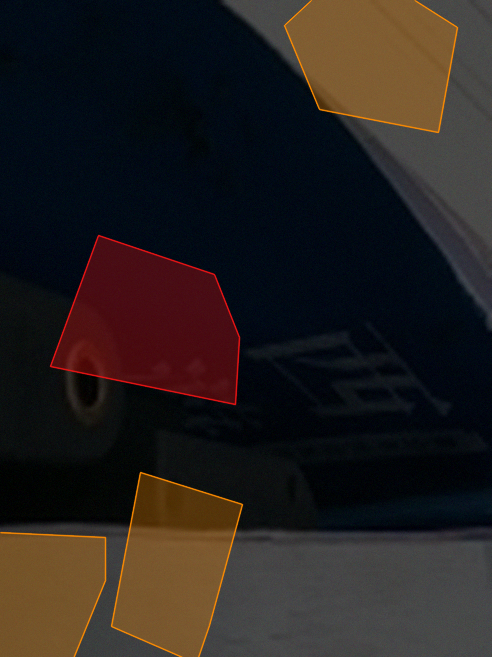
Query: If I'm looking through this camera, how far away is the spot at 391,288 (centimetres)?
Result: Approx. 12.4 centimetres
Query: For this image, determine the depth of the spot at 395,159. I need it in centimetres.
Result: Approx. 11.0 centimetres
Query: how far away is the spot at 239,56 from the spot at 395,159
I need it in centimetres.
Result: Approx. 2.3 centimetres
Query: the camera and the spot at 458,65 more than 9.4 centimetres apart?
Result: Yes
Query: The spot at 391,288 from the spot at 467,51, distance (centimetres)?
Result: Approx. 3.2 centimetres
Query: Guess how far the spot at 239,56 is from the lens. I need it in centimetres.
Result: Approx. 9.5 centimetres
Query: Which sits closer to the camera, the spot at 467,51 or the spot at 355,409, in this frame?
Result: The spot at 467,51
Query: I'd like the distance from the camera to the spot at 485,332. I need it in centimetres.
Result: Approx. 12.6 centimetres
